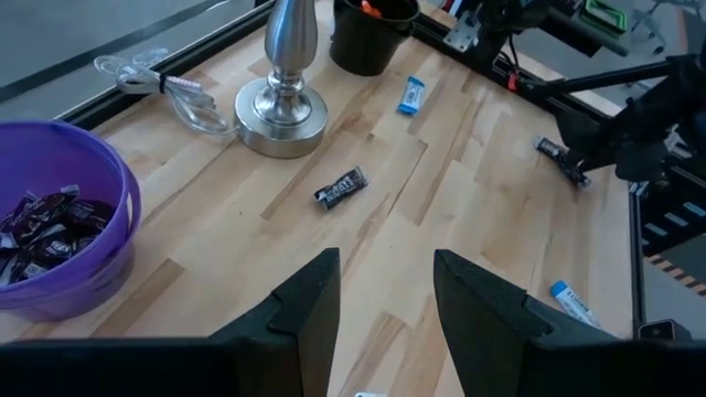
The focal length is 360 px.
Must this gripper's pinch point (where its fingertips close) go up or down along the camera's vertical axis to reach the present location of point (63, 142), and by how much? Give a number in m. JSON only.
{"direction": "up", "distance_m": 0.069}

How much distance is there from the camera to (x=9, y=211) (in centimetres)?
31.7

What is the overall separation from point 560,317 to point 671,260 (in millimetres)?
2407

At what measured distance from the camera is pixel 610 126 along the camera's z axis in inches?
20.87

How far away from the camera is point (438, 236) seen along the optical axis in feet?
1.56

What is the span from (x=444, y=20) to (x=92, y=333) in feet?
2.80

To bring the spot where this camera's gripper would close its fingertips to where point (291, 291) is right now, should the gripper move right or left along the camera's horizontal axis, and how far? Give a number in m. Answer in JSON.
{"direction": "left", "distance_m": 0.024}

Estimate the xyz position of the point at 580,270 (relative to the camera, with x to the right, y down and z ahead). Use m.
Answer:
(0.322, 0.099, 0.508)

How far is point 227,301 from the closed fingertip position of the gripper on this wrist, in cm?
29.7

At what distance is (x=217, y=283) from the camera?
36.6 cm

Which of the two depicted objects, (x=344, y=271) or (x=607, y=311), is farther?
(x=607, y=311)

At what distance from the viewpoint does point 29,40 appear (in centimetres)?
155.1

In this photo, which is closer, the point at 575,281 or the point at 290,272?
the point at 290,272

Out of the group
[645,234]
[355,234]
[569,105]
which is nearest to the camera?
[355,234]

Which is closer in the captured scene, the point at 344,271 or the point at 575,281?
the point at 344,271

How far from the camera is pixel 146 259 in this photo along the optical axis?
36.1 cm

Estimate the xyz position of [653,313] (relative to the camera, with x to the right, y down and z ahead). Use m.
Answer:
(0.420, 0.158, 0.498)

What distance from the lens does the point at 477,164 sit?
0.57m

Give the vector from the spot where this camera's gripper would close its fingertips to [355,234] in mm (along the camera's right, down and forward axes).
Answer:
(-10, 21, 333)

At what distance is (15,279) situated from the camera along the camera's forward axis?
11.51 inches

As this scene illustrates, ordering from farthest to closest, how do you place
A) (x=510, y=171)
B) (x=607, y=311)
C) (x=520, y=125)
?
(x=520, y=125) > (x=510, y=171) > (x=607, y=311)

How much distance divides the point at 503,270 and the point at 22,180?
528 mm

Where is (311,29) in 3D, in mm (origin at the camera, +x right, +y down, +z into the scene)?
(-48, -189, 389)

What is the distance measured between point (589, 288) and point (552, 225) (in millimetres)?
102

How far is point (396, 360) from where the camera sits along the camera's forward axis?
14.64 inches

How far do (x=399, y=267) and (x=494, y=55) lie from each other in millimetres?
527
